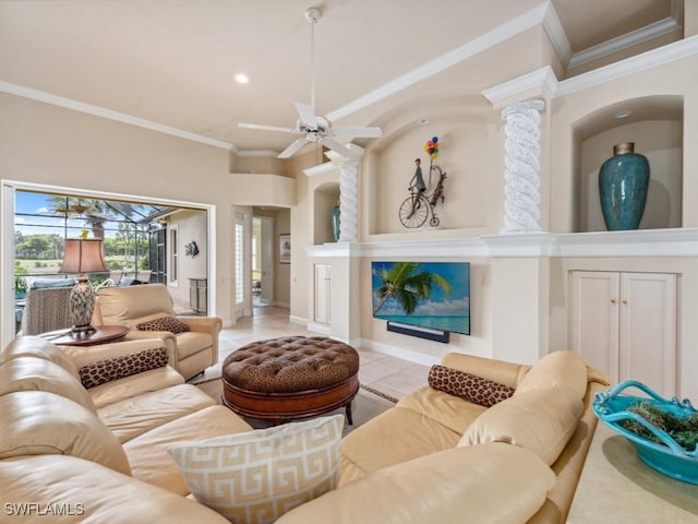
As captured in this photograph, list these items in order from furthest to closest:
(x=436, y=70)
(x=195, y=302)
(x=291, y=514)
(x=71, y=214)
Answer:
1. (x=195, y=302)
2. (x=71, y=214)
3. (x=436, y=70)
4. (x=291, y=514)

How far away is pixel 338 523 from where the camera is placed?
1.87 feet

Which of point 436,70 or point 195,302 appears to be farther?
point 195,302

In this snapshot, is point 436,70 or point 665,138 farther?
point 436,70

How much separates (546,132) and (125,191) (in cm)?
547

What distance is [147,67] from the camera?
3.51m

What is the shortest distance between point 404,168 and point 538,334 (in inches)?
103

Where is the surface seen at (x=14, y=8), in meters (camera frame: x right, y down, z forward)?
(-2.89, -2.19, 2.66)

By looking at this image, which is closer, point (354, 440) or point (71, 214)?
point (354, 440)

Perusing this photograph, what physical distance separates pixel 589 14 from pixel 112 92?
535 centimetres

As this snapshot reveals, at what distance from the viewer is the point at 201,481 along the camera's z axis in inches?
27.3

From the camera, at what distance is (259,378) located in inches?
79.5

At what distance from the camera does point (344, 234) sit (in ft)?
14.7

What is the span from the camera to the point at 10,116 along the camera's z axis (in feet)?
12.5

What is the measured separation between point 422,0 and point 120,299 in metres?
4.02

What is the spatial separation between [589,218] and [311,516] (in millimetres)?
3649

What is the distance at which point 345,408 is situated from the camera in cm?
252

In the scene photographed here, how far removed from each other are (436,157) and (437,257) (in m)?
1.27

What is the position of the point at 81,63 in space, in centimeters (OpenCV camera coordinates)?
(-298, -221, 344)

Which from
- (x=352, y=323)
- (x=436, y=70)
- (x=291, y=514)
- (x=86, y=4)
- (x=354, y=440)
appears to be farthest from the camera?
(x=352, y=323)

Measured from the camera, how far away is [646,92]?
249cm

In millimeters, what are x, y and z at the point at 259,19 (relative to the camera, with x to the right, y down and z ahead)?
(-817, -2204, 2801)

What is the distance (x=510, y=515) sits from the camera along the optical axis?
66 centimetres
